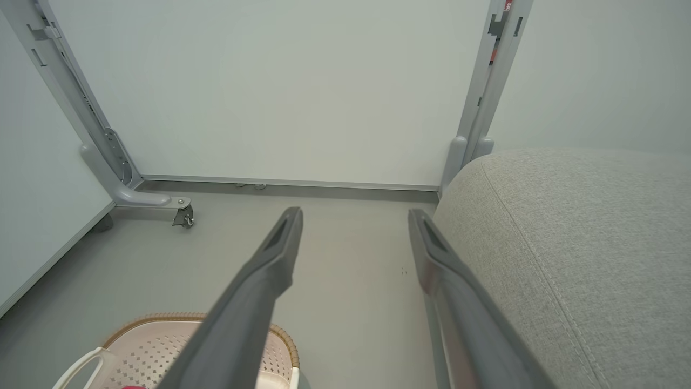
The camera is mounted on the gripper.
I'm checking: the spot at pixel (134, 113) further than 200cm from the camera? Return a boolean.
=> false
Say how far the spot at pixel (59, 353) is from the spot at pixel (60, 132). Measure in centimeters. Number only.
=> 50
In terms of distance to the camera, which is greater: the spot at pixel (190, 61) or the spot at pixel (396, 197)?
=> spot at pixel (396, 197)
Need depth of the spot at pixel (59, 353) from the camera. Measure in centimeters. Number only.
=> 51
Quick check: how far is the spot at pixel (396, 197) from the spot at pixel (309, 266)? Measure in centimeters. Number only.
=> 39
How far back from the lens is the spot at pixel (309, 266)? Measure in centimeters. Number only.
=> 68
the depth at the spot at pixel (585, 361)? Measure in centimeters. Number only.
=> 19
How far off is the spot at pixel (60, 132) from whoever took this picture? Measure in centimeters. Number only.
=> 59
